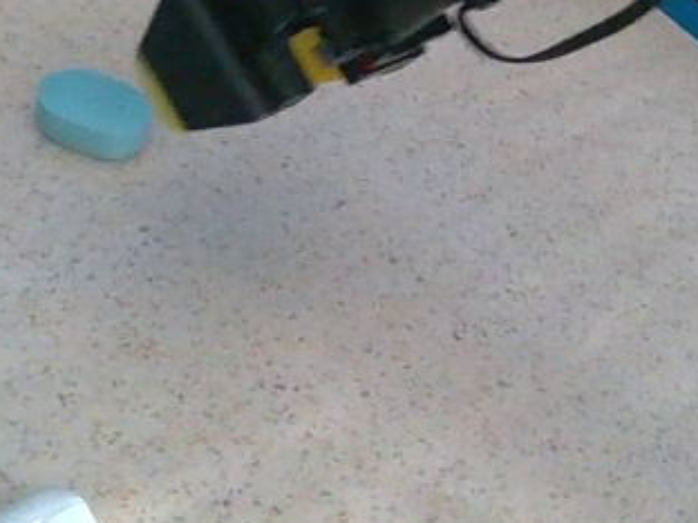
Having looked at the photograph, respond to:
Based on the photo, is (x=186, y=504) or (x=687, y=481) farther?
(x=687, y=481)

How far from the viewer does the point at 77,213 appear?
16.89 inches

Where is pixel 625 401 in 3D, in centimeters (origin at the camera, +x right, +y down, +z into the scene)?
(14.0, 7.0, 45.1)

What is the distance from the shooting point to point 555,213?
0.523 metres

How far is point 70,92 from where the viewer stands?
444 millimetres

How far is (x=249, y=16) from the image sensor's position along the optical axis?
292 mm

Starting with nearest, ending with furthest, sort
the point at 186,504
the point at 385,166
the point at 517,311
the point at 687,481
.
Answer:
the point at 186,504 → the point at 687,481 → the point at 517,311 → the point at 385,166

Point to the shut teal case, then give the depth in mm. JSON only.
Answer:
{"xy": [90, 112], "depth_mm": 439}

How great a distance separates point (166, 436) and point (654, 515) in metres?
0.225

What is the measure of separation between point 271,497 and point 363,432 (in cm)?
5.3

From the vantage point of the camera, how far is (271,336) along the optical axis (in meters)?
0.417

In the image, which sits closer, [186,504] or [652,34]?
[186,504]

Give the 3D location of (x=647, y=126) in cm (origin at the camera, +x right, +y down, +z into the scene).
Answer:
(21.0, -9.5, 60.4)

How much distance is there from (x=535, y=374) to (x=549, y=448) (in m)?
0.039

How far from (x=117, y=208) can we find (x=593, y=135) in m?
0.320

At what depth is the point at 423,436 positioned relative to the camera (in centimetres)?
40.8

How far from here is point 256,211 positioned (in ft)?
1.513

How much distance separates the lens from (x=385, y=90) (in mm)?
550
